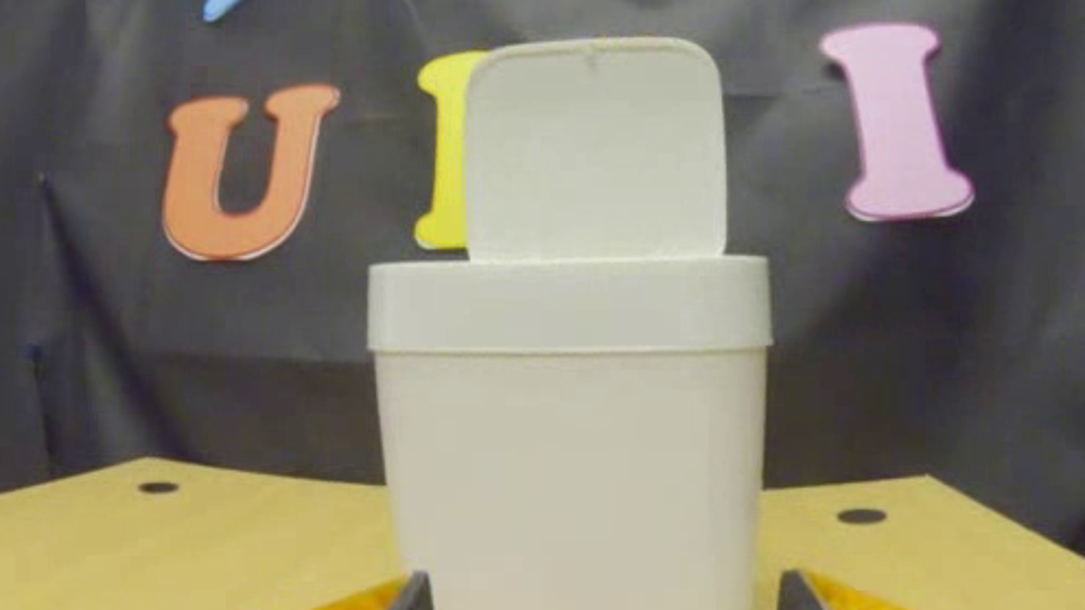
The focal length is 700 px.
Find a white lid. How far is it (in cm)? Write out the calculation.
Pixel: (596, 112)
Edges: (467, 153), (723, 145)
Apparent size = sqrt((723 - 467)^2 + (153 - 145)^2) = 256 px
True size: about 19.4 cm
Depth = focal length * true size / apparent size = 700 * 19.4 / 256 = 53.0 cm
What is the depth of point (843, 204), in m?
0.845
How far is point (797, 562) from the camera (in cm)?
60.3
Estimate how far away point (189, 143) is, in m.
0.964
